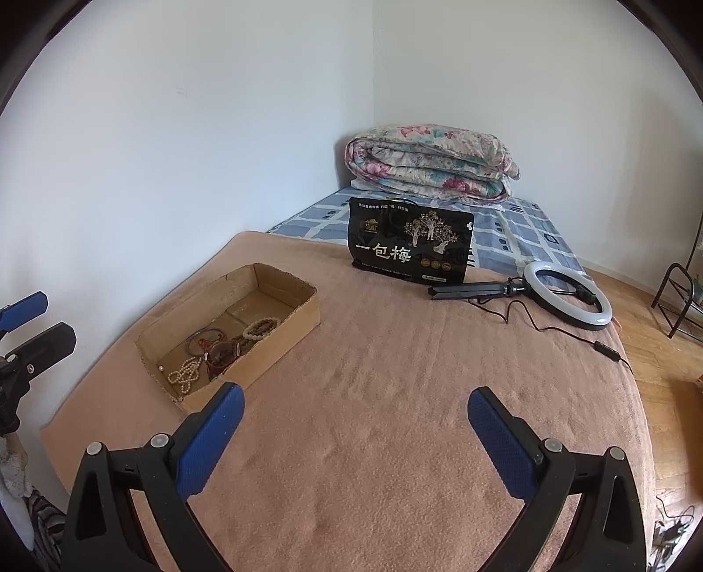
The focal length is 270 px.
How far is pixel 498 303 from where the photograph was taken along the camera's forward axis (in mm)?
467

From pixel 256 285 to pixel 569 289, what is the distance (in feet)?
2.382

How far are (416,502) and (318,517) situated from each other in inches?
3.84

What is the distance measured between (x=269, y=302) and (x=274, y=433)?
245 millimetres

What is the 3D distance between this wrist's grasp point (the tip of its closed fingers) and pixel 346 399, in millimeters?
204

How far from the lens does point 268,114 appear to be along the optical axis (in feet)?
2.062

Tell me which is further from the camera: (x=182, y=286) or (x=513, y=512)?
(x=182, y=286)

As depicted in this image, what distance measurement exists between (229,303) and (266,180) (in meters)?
0.469

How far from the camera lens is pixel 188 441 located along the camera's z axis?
66mm

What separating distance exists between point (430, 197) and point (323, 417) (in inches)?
40.54

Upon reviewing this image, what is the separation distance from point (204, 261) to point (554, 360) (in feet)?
2.522

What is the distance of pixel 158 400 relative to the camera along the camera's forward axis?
0.973ft

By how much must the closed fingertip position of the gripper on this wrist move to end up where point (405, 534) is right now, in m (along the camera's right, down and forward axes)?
(0.048, 0.181, 0.056)

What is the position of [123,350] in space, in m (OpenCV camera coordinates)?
(-0.426, 0.082, 0.361)

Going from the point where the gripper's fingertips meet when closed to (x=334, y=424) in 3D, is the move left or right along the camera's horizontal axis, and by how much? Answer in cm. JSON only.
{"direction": "left", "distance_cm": 2.4}

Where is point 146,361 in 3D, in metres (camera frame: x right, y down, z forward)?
(-0.286, 0.077, 0.286)

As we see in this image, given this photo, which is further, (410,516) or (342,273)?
(342,273)

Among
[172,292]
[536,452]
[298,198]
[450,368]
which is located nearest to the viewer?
[536,452]

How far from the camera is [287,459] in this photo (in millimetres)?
252

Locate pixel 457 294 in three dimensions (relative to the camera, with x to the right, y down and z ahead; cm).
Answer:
(18.8, -2.0, 46.5)

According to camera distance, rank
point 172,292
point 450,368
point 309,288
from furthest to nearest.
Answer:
point 172,292 → point 309,288 → point 450,368

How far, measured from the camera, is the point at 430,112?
1.189 meters

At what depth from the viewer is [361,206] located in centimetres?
48.8

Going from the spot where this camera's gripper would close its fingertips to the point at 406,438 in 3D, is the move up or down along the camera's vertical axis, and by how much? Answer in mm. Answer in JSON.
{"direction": "down", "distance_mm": 112}

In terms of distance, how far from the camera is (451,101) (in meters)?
1.105

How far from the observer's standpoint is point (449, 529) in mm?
183

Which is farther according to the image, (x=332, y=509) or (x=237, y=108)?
(x=237, y=108)
